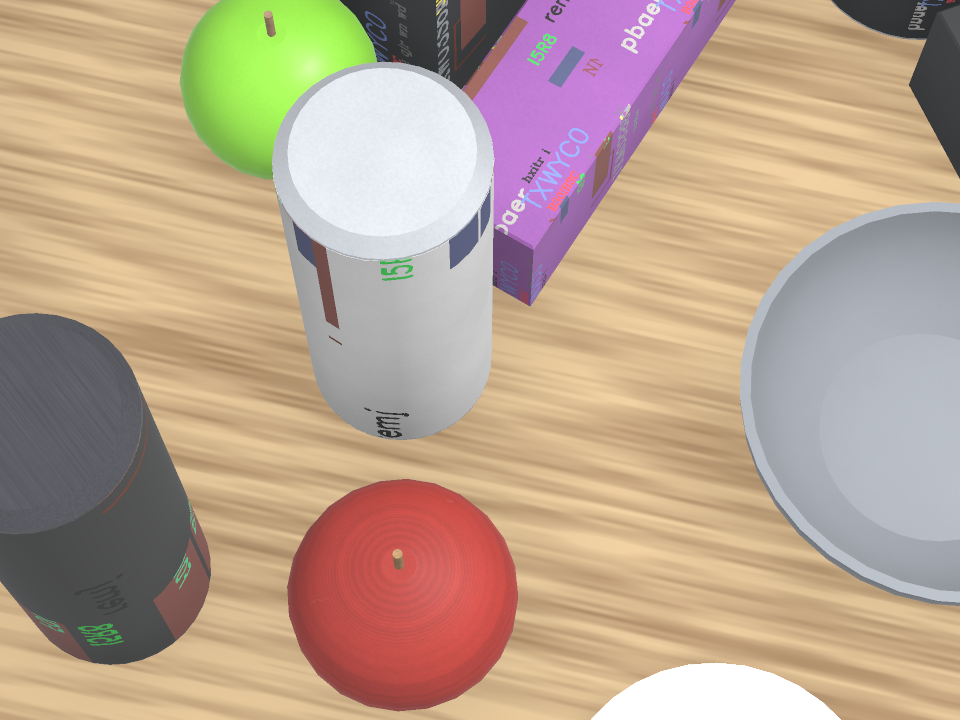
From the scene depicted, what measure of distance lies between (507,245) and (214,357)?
0.315 feet

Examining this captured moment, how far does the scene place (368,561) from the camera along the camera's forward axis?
52.0cm

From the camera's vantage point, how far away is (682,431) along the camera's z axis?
59.4 cm

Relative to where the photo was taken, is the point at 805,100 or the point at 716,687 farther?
the point at 805,100

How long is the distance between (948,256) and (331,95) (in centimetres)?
20.8

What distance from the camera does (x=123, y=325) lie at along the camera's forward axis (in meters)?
0.606

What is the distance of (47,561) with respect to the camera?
0.468 metres

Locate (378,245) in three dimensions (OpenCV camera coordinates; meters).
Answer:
(-0.024, -0.027, 0.470)

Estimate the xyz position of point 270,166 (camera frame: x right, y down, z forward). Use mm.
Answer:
(-62, -57, 594)

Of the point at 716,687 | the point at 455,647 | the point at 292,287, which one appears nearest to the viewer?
the point at 455,647

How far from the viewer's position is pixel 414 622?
516mm

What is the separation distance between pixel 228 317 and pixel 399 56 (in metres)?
0.096

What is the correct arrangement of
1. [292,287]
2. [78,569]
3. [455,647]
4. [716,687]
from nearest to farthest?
[78,569], [455,647], [716,687], [292,287]

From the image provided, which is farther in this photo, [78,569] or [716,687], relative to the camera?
[716,687]

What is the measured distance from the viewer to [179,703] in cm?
56.3

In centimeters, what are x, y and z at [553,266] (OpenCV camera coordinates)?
(2.2, -2.8, 60.7)

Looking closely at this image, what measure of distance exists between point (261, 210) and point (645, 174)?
0.119m

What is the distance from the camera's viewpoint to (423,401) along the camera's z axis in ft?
1.842

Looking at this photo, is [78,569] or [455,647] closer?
[78,569]

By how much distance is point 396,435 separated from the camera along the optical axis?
0.585m

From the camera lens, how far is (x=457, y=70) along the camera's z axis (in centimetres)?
62.2

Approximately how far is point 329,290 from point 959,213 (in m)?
0.195

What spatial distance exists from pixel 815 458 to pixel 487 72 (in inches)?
5.82
